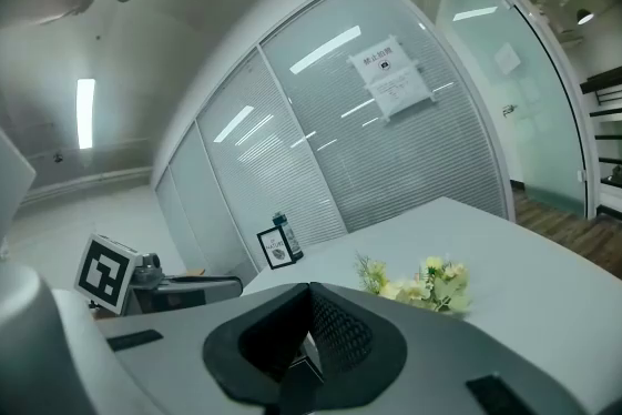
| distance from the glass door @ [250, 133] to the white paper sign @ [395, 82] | 46.0 inches |
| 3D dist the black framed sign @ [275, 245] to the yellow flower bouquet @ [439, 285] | 28.4 inches |
